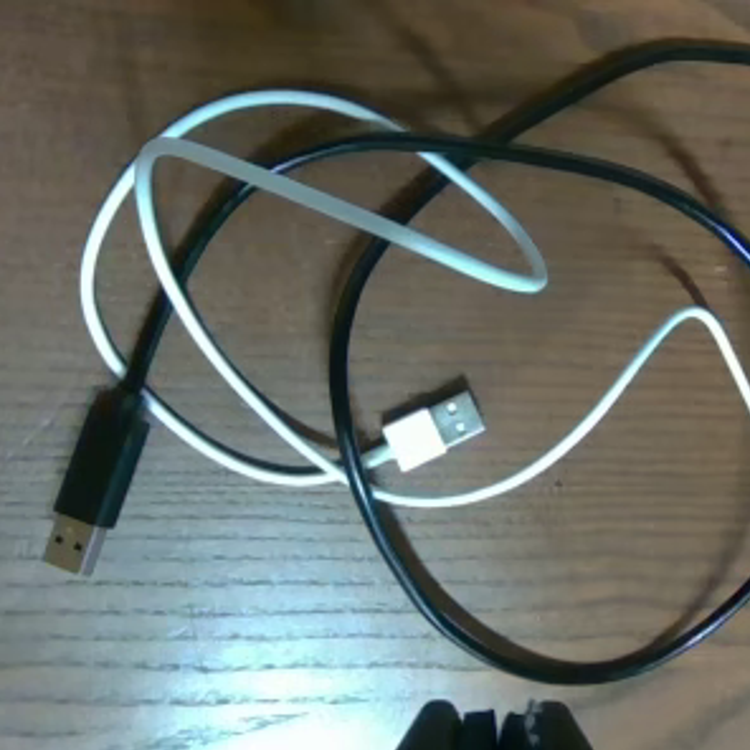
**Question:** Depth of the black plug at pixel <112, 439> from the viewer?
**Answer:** Around 19.6 cm.

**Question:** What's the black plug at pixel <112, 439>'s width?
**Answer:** 1.5 cm or so.

